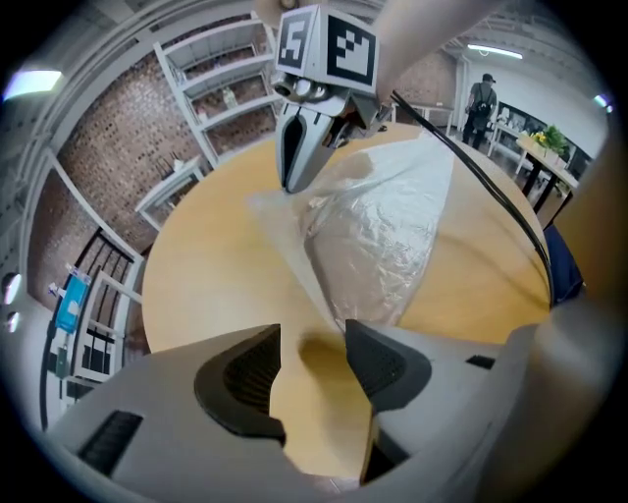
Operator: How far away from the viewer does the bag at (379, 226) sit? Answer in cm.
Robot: 16.4cm
